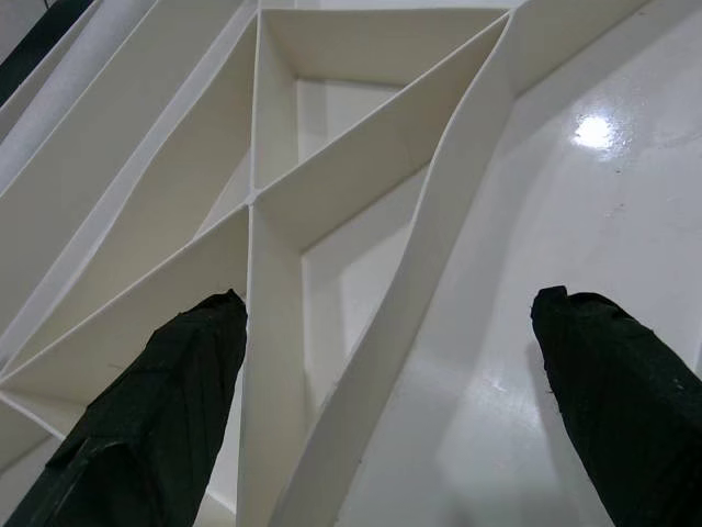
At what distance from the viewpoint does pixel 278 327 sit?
0.134m

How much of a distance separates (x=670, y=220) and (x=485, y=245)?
5.1 centimetres

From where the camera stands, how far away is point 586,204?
0.136 m

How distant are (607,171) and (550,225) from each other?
0.025 metres

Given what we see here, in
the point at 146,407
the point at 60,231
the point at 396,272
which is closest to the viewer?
the point at 146,407

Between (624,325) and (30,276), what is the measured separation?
0.203m

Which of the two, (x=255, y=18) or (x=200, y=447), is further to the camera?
(x=255, y=18)

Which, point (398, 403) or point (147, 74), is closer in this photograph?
point (398, 403)

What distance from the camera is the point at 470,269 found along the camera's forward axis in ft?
0.464

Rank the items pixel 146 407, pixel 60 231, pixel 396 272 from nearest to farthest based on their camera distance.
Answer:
pixel 146 407, pixel 396 272, pixel 60 231

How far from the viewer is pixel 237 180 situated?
0.660ft

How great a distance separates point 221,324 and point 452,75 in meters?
0.103

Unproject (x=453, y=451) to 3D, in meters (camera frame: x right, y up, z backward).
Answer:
(0.027, -0.051, -0.118)

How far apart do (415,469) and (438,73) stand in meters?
0.115

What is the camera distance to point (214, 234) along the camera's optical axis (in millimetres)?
138

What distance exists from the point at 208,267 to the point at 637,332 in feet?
0.393

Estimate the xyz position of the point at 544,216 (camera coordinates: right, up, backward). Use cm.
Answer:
(6.1, 1.4, -14.0)

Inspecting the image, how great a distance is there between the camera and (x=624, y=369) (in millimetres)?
70

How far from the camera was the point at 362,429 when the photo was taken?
121mm

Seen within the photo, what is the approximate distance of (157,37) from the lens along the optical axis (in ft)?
0.650

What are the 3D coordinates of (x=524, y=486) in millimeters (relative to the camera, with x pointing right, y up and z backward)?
(42, -55, -108)

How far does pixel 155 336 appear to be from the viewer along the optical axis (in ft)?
0.264

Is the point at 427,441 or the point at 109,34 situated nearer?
the point at 427,441
